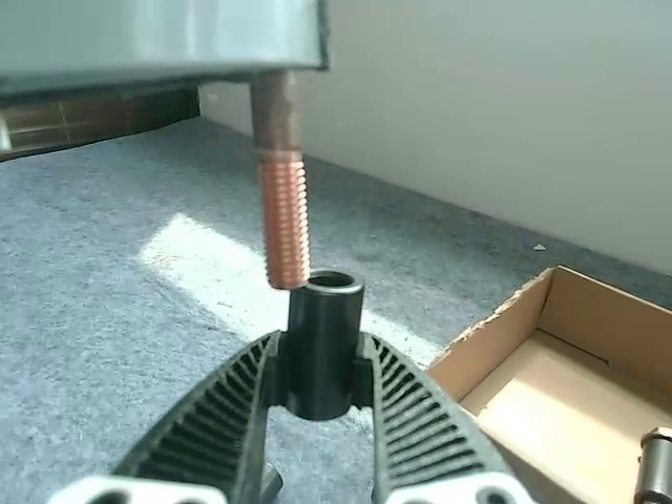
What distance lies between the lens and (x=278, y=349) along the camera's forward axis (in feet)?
0.38

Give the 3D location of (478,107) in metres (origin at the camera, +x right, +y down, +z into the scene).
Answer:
(0.128, -0.142, 0.464)

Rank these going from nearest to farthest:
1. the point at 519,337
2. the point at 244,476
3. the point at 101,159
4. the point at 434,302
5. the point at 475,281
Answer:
1. the point at 244,476
2. the point at 519,337
3. the point at 434,302
4. the point at 475,281
5. the point at 101,159

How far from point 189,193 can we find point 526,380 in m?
0.38

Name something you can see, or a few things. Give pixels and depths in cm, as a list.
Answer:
- black sleeve [323,339]: 11.1 cm

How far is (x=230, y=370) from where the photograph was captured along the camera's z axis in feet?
0.35

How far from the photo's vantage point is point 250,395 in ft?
0.32

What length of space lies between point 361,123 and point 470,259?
0.763ft

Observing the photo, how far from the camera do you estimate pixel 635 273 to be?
16.18 inches

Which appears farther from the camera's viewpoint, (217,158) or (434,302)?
(217,158)

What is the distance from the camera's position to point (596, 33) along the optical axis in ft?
1.24

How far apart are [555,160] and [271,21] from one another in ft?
1.37

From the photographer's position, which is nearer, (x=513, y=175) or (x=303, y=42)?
(x=303, y=42)

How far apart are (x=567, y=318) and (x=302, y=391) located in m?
0.25

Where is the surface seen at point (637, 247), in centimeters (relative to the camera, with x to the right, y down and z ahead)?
(25.6, -0.5, 42.0)

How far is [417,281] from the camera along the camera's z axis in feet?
1.26

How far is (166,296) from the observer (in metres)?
0.35

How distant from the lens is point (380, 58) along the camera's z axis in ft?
1.68
